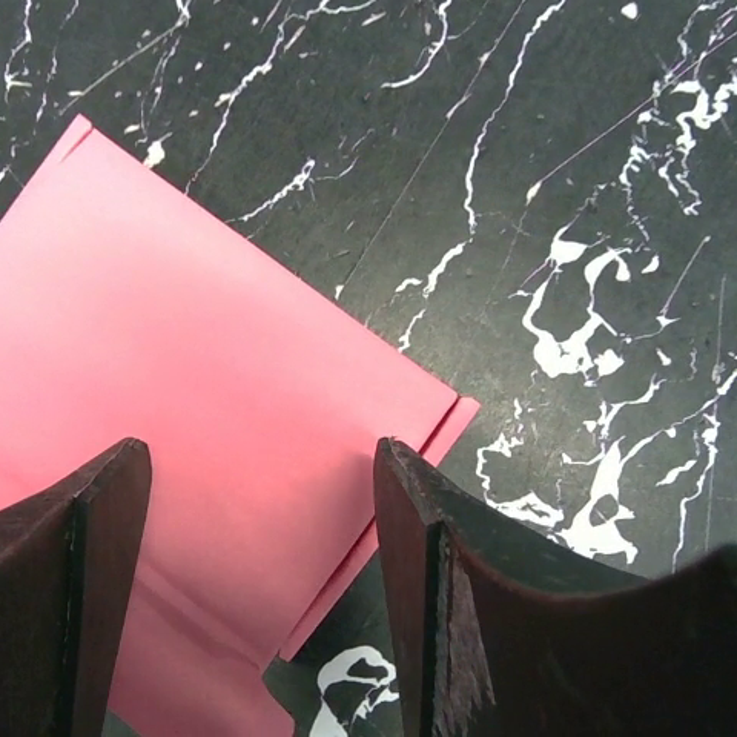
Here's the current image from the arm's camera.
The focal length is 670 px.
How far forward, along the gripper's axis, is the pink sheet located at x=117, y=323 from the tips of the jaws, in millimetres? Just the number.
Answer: 32
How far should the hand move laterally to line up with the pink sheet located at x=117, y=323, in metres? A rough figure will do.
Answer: left: 0.03
